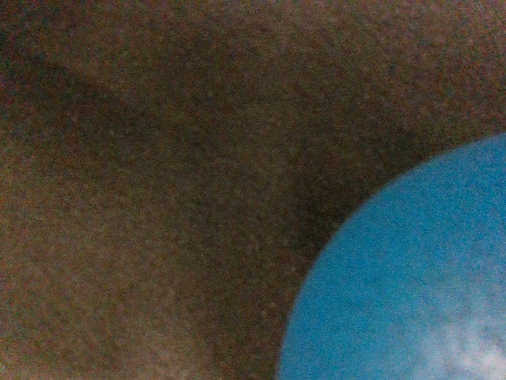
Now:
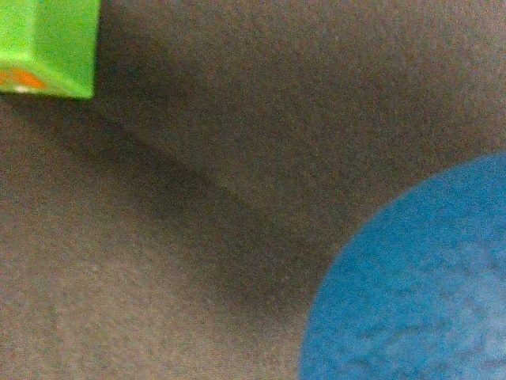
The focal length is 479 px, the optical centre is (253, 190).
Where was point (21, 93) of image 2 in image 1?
out of view
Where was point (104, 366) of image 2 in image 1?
out of view
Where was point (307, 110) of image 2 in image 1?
out of view
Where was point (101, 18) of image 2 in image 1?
out of view
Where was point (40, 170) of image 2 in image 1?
out of view
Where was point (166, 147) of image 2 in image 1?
[83, 69]
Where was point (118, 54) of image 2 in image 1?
out of view
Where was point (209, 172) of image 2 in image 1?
[157, 108]
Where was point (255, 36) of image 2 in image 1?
out of view
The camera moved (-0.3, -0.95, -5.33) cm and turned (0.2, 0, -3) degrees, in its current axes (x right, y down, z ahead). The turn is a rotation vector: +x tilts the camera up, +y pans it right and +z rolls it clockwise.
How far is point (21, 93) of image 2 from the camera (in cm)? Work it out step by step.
In image 1: out of view, so can't triangulate
Depth by eye ≈ 13.6 cm
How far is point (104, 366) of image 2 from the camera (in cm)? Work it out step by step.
In image 1: out of view, so can't triangulate
Depth by eye ≈ 13.7 cm
